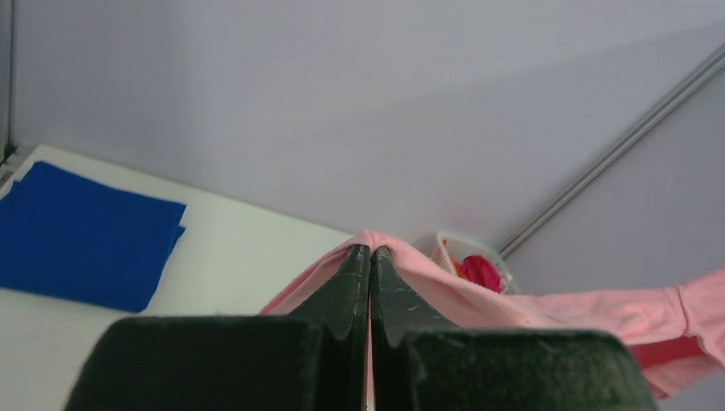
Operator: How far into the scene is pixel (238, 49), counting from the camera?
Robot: 63.2 cm
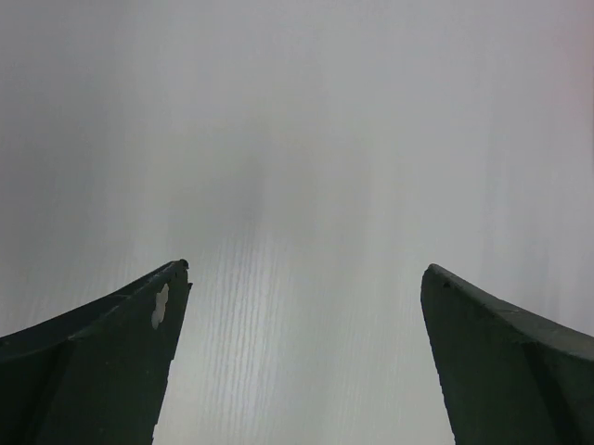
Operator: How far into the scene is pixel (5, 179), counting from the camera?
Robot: 21.8 cm
